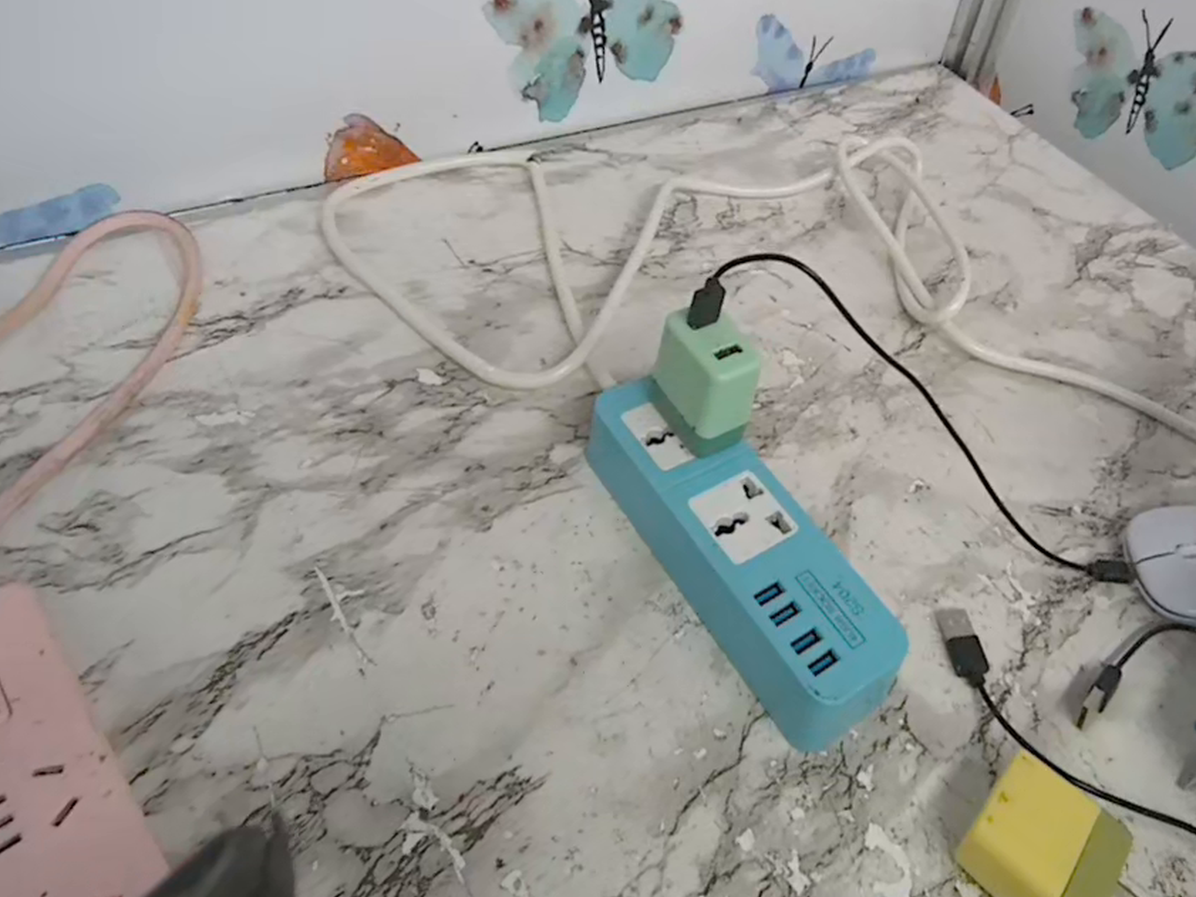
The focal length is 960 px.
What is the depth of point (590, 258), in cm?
52.7
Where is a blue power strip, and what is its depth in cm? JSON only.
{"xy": [807, 633], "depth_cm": 35.2}
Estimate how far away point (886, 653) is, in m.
0.350
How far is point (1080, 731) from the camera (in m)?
0.382
